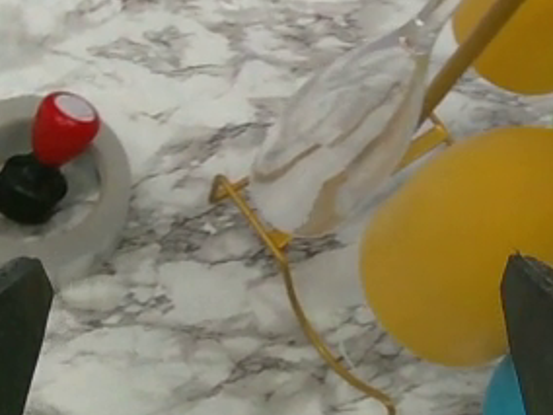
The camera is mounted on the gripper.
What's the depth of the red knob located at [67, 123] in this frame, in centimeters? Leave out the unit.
41.8
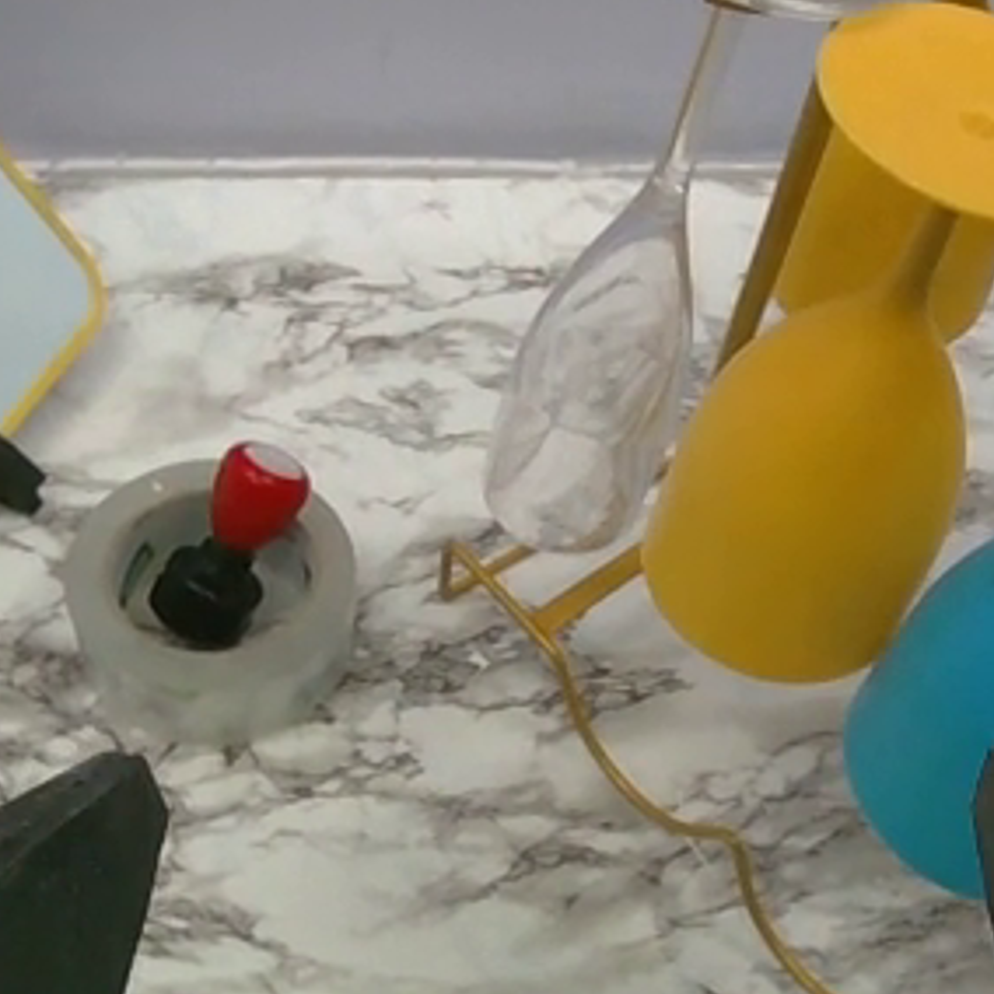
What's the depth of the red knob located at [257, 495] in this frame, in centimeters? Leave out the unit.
52.0
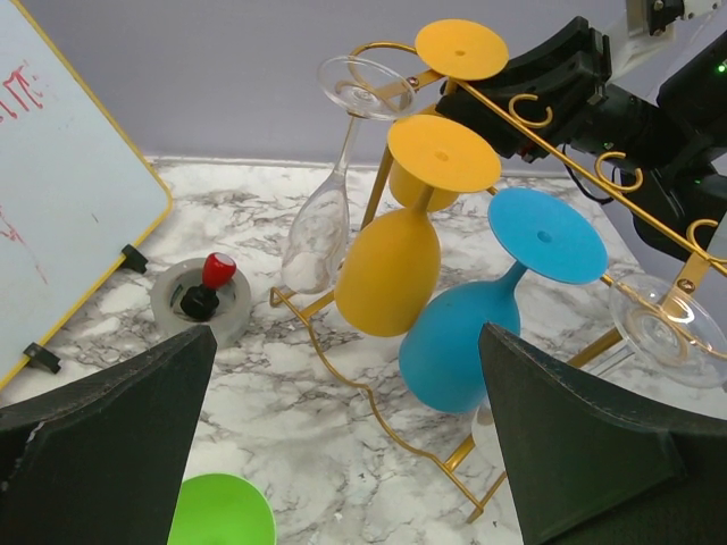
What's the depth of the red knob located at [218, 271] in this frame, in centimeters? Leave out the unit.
50.2
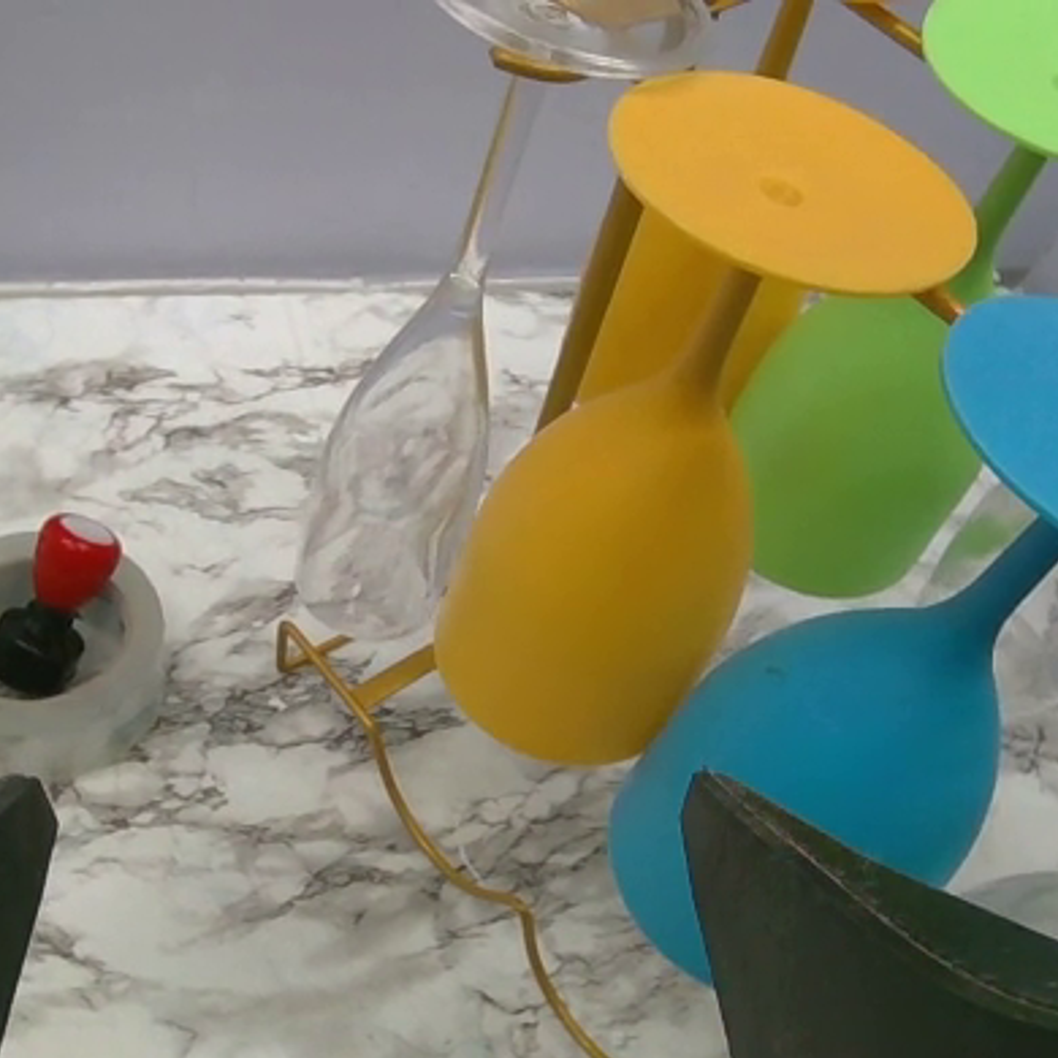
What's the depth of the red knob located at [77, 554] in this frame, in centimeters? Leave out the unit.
45.1
